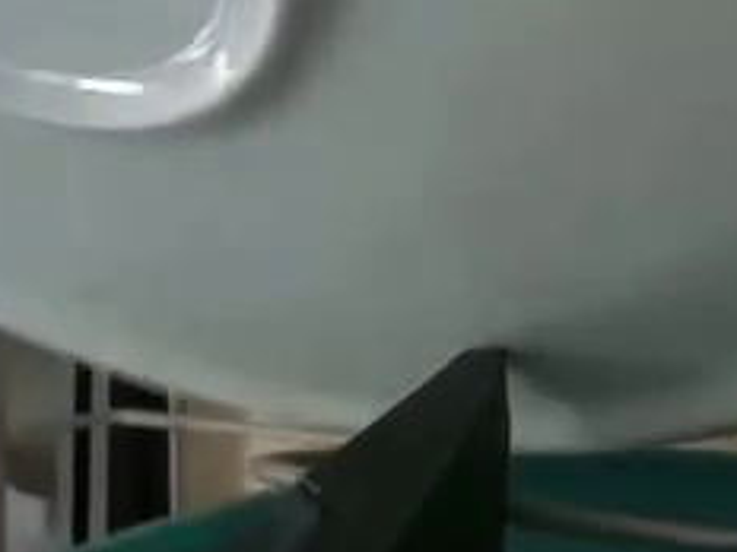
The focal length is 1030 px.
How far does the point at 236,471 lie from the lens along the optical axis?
0.212m

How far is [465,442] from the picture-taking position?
0.083 m

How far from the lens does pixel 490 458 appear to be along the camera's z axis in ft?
0.292

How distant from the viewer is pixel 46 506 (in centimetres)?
24.0

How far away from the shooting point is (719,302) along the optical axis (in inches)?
3.51

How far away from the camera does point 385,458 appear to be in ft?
0.264

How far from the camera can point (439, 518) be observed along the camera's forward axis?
0.073 meters

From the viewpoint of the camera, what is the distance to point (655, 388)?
0.320 ft

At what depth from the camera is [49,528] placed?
23.9 centimetres
